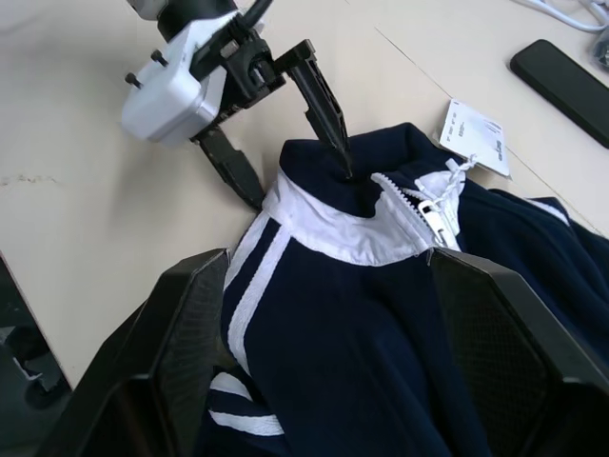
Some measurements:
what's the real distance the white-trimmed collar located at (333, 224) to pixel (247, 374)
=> ~10.9cm
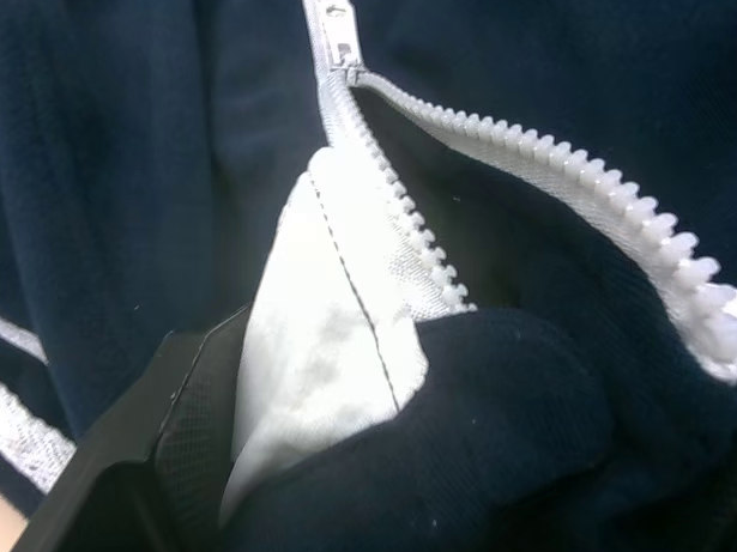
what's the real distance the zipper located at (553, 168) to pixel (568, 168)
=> ~0.3cm
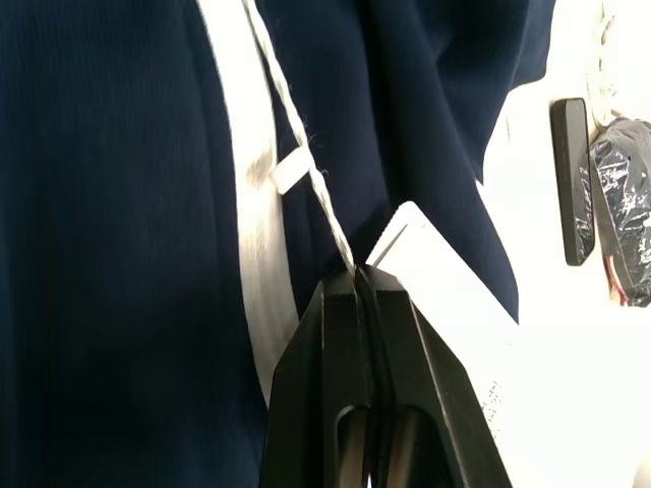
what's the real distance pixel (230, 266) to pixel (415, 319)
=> ~4.3cm
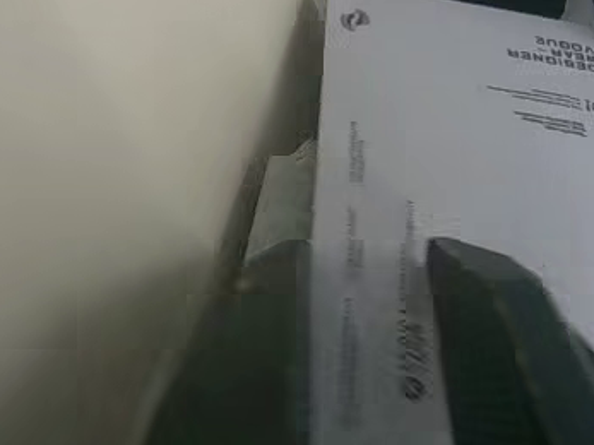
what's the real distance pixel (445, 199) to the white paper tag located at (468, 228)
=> ~0.6cm
